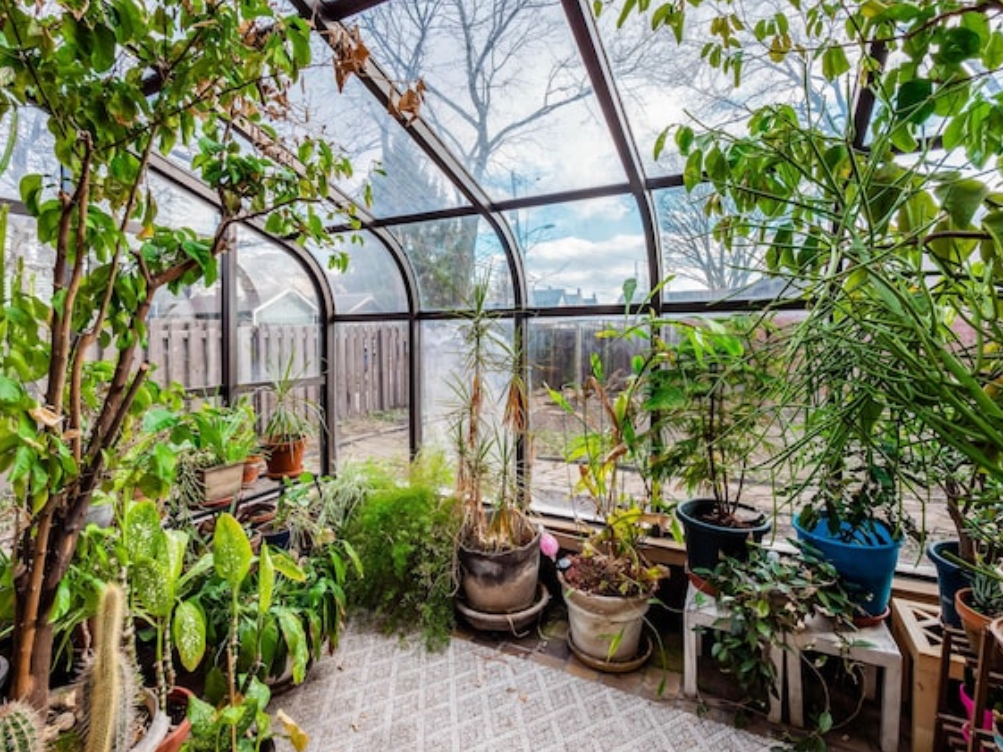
[request] Tell me the width of the black plastic pot located at (716, 534) in the real world. Tell me briefly.
[reply] Looks like 0.28m.
[request] Tell me the width of the large terracotta pot located at (605, 626) in the real world. Tell me briefly.
[reply] Looks like 0.36m.
[request] Report the longest visible dimension of the blue plastic pot located at (859, 559). Tell me briefly.
[reply] Roughly 0.37m.
[request] The potted plant located at (494, 474): how long? Tell me briefly.
[reply] About 1.38m, I think.
[request] Which sits in front relative to the camera, the potted plant located at (494, 474) or the large terracotta pot located at (605, 626)? Tell me briefly.
[reply] It's the large terracotta pot.
